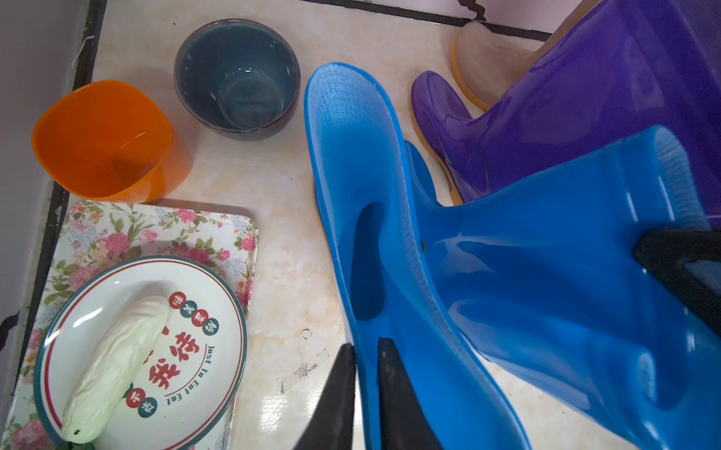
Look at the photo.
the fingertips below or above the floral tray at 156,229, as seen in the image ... Below.
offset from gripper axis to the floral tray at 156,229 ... Left by 0.259m, down by 0.069m.
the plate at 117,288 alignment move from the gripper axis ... Left by 0.276m, down by 0.109m.
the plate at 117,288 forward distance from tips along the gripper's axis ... 0.156m.
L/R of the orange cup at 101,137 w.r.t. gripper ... Left.
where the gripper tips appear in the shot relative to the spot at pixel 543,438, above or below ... Above.
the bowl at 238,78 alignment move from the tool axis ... Left by 0.171m, up by 0.090m.
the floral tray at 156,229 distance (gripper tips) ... 0.342m.
